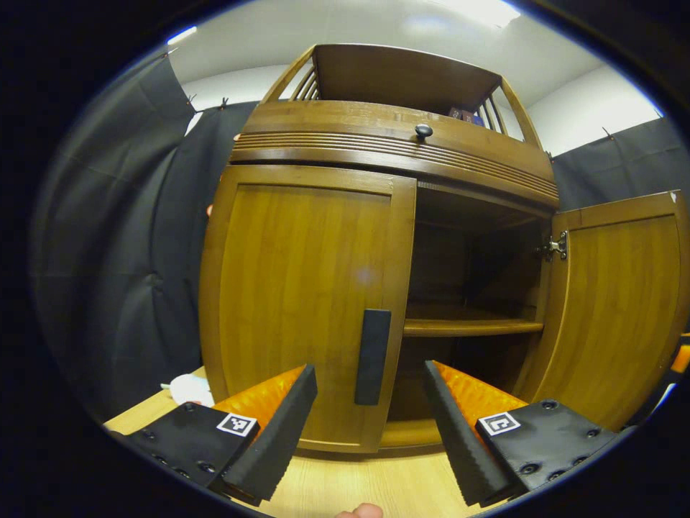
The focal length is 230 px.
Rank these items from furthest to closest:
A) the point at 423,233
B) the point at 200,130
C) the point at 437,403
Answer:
the point at 200,130
the point at 423,233
the point at 437,403

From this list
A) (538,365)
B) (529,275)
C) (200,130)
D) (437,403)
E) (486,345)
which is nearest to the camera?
(437,403)

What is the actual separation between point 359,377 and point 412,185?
29.5cm

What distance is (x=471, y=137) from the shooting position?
294mm

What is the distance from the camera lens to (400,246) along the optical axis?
0.292 metres

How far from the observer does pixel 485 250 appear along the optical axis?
0.539 meters

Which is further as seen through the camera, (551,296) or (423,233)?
(423,233)

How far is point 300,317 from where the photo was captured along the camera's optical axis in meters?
0.288

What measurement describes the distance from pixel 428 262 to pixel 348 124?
478 mm

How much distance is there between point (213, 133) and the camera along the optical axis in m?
0.820

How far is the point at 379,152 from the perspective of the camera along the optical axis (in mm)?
293

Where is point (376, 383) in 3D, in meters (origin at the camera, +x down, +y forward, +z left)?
(0.177, 0.247, -0.036)

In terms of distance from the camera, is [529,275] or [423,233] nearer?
[529,275]

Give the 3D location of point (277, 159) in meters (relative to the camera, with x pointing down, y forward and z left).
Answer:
(-0.160, 0.291, 0.099)

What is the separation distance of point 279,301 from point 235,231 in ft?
0.401

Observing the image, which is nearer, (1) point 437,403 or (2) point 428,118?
(1) point 437,403

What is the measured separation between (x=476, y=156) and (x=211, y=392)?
0.619 m

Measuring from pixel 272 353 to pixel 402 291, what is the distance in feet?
0.675

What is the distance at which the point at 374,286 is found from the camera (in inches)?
11.44

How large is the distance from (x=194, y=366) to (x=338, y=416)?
894 mm

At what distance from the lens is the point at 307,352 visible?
28.7 centimetres

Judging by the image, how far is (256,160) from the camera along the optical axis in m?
0.291

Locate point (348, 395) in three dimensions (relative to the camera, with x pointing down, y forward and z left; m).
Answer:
(0.228, 0.286, 0.001)
